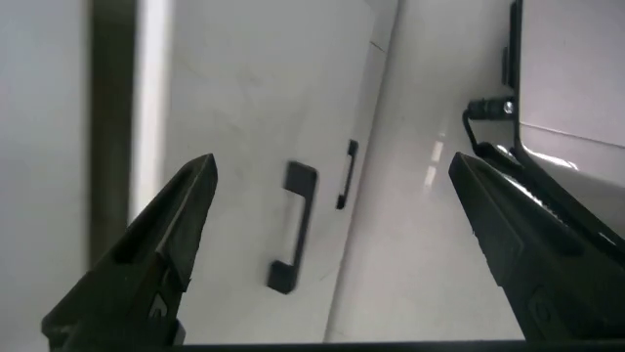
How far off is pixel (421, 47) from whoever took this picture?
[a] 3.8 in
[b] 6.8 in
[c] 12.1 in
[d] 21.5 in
[d] 21.5 in
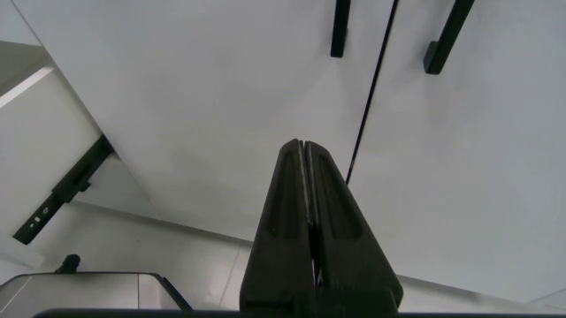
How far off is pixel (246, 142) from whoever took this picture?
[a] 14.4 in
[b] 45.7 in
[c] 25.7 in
[a] 14.4 in
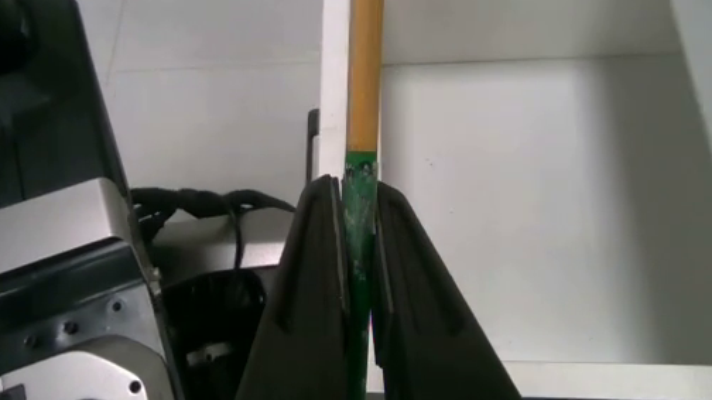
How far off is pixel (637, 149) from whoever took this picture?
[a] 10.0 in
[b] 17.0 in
[b] 17.0 in
